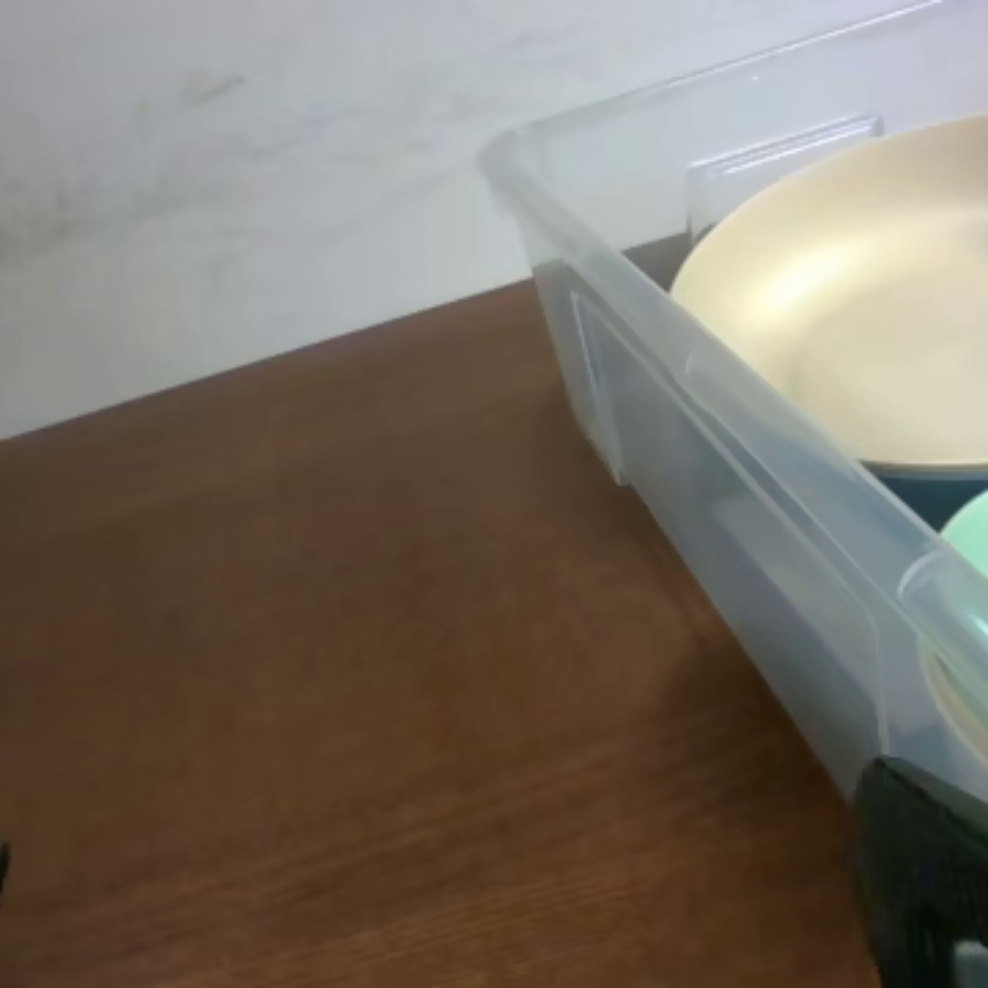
> How far forward of the tool tip is the cream bowl at <950, 306>, along the tool axis? Use a full sentence.
In the pointing direction, the distance still to close between the jaws and the cream bowl at <950, 306> is 29.9 cm.
> What side-to-side motion aligns the claw with the cream bowl at <950, 306>? Use a full sentence.
Compared with the fingertips, the cream bowl at <950, 306> sits off to the side by 21.8 cm right.
